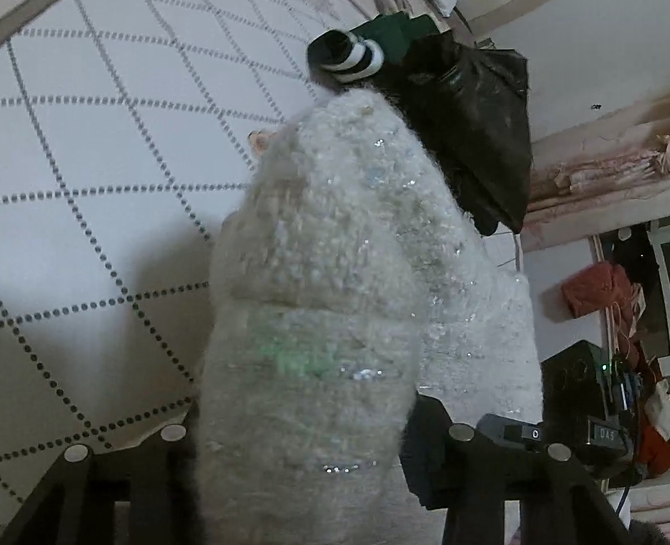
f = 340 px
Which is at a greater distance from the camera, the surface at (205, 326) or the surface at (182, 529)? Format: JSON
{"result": "surface at (205, 326)"}
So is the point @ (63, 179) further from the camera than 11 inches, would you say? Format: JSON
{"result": false}
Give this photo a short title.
Fuzzy Fabric at the Gripper
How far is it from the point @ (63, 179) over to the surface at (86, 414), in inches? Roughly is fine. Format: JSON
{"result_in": 5}
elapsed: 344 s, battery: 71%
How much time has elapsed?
344 s
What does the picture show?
A gripper's view of a fuzzy, pale fabric item with shiny flecks, in front of a white surface with dotted lines and a dark, shiny bag-like item.
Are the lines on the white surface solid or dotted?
Dotted
